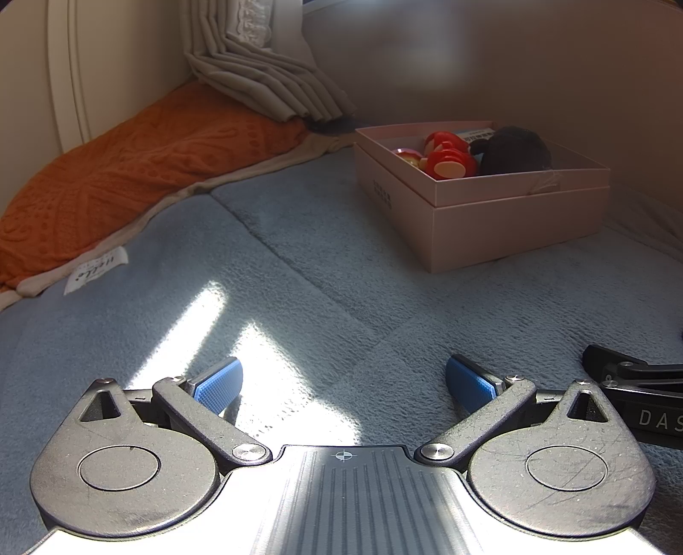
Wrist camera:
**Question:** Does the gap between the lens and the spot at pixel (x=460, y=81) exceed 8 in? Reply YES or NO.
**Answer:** YES

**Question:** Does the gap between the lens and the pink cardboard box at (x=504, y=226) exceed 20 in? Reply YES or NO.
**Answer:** NO

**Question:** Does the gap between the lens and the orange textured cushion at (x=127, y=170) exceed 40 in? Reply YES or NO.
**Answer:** NO

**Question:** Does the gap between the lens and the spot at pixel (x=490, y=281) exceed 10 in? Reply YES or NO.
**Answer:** NO

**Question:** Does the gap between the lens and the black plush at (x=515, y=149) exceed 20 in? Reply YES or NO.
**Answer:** NO

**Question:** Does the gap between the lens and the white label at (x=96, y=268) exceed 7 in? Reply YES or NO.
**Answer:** YES

